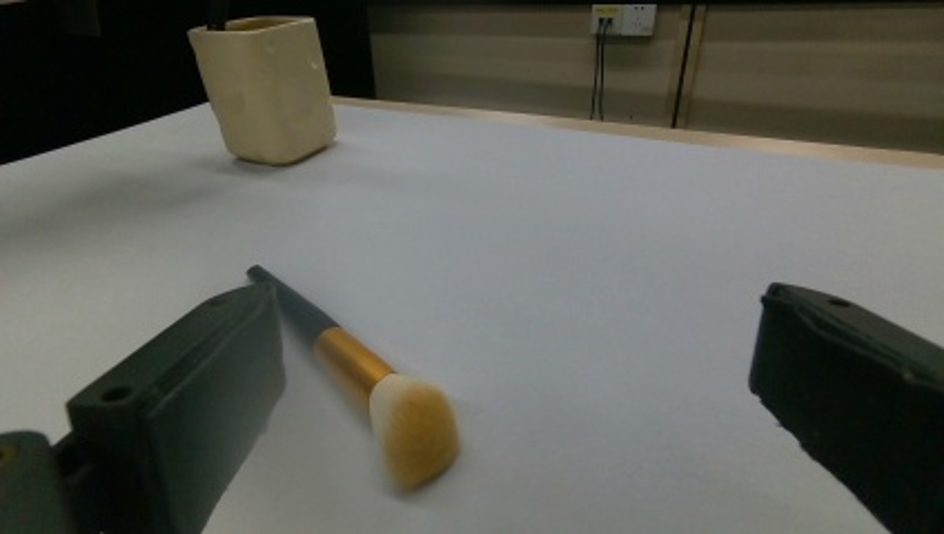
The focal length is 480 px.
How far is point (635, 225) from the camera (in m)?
0.30
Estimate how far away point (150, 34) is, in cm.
83.3
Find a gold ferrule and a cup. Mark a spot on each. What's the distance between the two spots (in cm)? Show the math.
Gold ferrule: at (359, 368), depth ~ 18.3 cm
Cup: at (261, 61), depth ~ 36.6 cm
Offset in the image plane ~ 22.8 cm
Depth offset = 36.6 - 18.3 = 18.3 cm
Straight-line distance = sqrt(offset in the image plane**2 + depth offset**2) = sqrt(22.8**2 + 18.3**2) = 29.2 cm
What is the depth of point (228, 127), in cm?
41.2
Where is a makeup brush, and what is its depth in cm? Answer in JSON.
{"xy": [404, 403], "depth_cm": 15.7}
